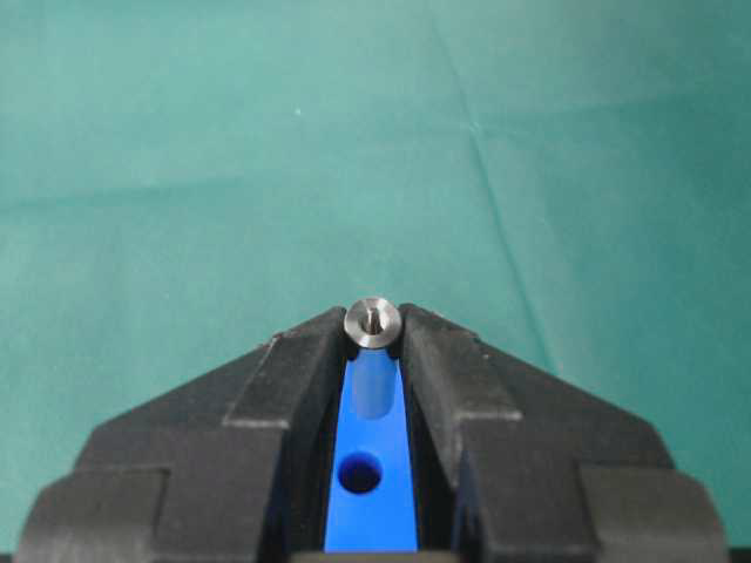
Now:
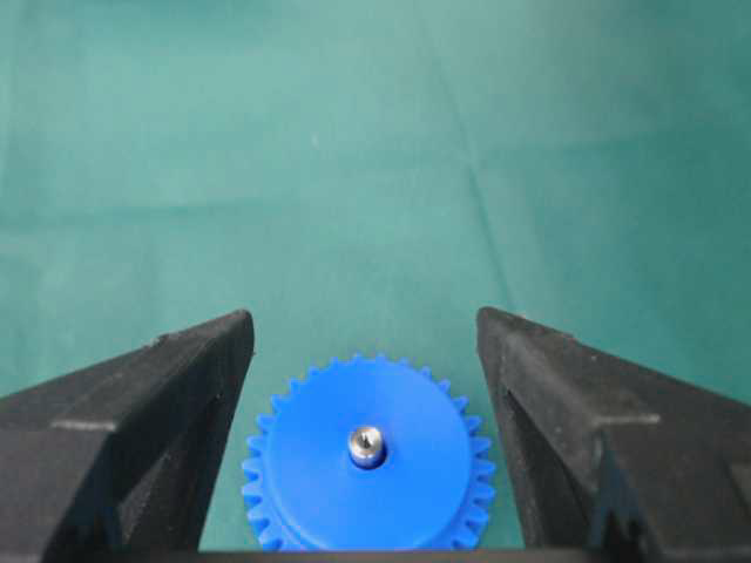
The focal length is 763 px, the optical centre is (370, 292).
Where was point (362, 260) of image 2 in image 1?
[353, 244]
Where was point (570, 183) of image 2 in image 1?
[584, 151]
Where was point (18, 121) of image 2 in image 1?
out of view
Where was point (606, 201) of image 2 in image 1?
[624, 170]
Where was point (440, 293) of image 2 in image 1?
[441, 279]
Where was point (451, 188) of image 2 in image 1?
[451, 160]
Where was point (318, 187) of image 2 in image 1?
[304, 163]
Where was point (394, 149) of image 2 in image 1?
[388, 119]
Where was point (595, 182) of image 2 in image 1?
[612, 149]
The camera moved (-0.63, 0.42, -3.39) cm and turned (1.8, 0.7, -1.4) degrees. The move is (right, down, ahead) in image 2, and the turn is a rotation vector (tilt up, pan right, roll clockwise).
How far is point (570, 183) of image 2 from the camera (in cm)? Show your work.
In image 1: (584, 151)
Lens distortion: small
With the camera's turn undone = (584, 151) rotated by (-1.8, -0.7, 1.4) degrees = (576, 181)
Shift in x = 576 - 570 = 6 px, too small to triangulate
Estimated depth ≈ 36.4 cm
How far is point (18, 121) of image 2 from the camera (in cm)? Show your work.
In image 1: out of view, so can't triangulate
Estimated depth ≈ 40.5 cm
